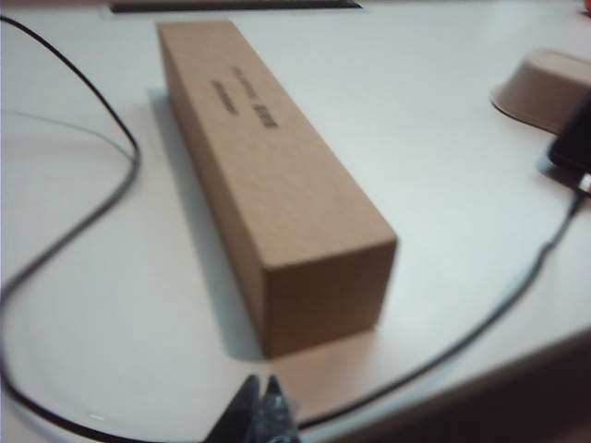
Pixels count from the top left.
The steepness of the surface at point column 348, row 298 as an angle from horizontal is 86°.
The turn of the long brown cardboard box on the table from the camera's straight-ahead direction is 27°.
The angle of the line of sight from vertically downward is 48°.
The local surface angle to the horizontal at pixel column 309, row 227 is 1°.
